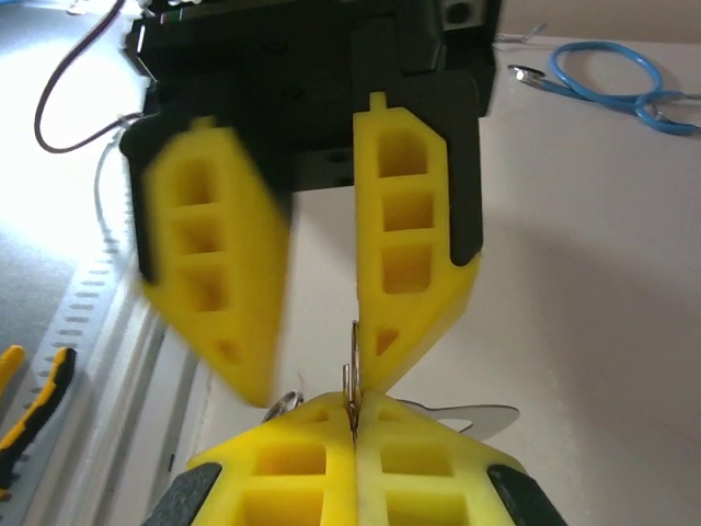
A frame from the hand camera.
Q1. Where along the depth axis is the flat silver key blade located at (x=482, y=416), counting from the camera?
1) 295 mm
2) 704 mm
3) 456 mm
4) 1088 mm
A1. 1

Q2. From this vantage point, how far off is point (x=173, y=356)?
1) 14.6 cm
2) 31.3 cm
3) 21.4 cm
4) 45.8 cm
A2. 2

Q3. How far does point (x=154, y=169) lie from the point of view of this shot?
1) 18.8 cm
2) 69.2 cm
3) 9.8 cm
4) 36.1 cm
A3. 3

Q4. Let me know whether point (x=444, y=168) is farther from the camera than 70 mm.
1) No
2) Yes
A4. 2

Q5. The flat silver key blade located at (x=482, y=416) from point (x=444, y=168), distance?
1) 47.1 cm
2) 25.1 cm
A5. 2

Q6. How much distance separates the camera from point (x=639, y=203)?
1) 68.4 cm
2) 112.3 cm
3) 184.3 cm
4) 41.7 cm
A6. 4

